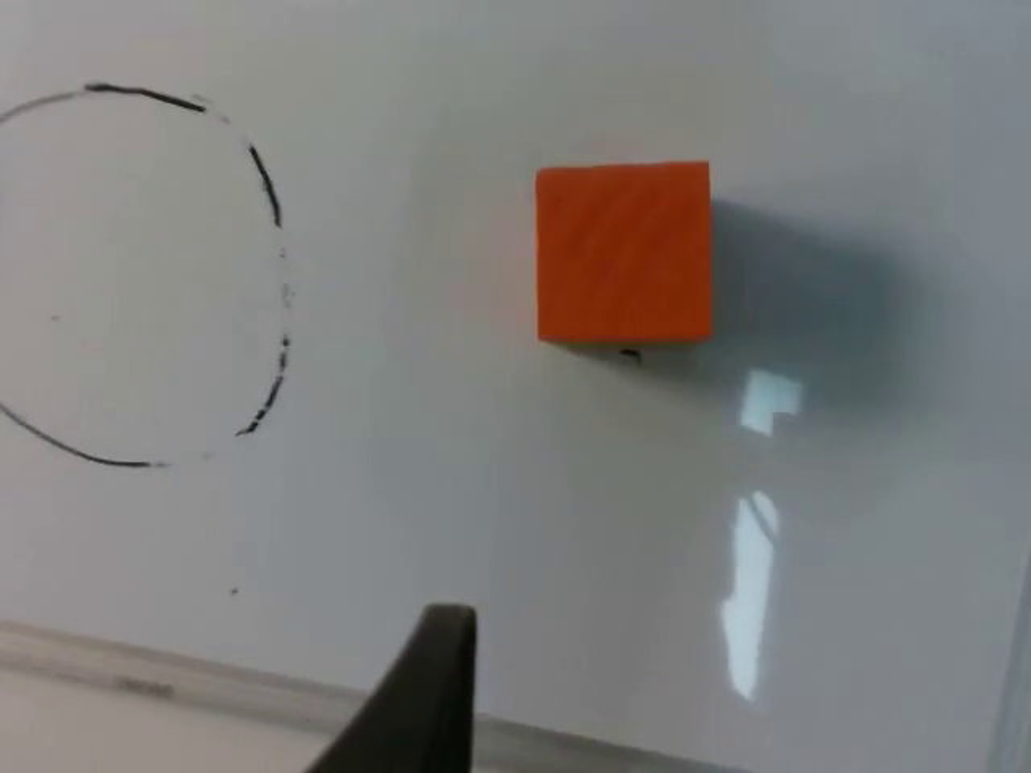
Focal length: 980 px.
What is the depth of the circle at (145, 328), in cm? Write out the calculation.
Actual size ~ 13.1 cm
Edge pixels: (145, 89), (145, 467)
Size in the image = 467 - 89 = 378 px
Depth = focal length * actual size / size in the image = 980 * 13.1 / 378 = 34.0 cm
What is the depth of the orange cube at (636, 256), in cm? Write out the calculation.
Actual size ~ 4.7 cm
Edge pixels: (537, 259), (713, 255)
Size in the image = sqrt((713 - 537)**2 + (259 - 255)**2) = 176 px
Depth = focal length * actual size / size in the image = 980 * 4.7 / 176 = 26.2 cm
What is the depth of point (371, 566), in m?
0.336
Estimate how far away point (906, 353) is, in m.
0.310
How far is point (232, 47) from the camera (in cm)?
33.6
